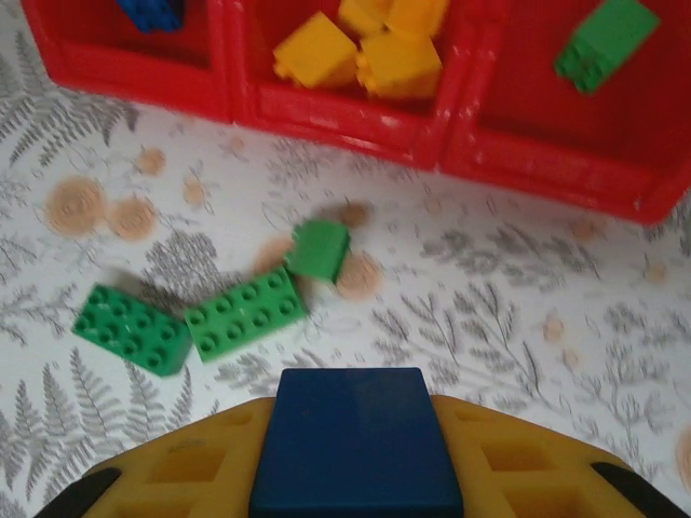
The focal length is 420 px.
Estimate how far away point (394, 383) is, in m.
0.09
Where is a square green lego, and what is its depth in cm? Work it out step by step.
Location: (265, 304)
Edge pixels: (192, 337), (295, 290)
Span in pixels = √((295 - 192)² + (337 - 290)²) = 113 px
Physical span ≈ 6.4 cm
Depth = focal length × physical span / span in pixels = 420 × 6.4 / 113 = 23.8 cm
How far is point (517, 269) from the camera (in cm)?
25.1
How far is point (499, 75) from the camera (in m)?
0.27
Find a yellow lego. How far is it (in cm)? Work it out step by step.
Location: (317, 54)
Edge pixels: (292, 35), (342, 86)
Span in pixels = √((342 - 292)² + (86 - 35)²) = 71 px
Physical span ≈ 4.1 cm
Depth = focal length × physical span / span in pixels = 420 × 4.1 / 71 = 24.3 cm
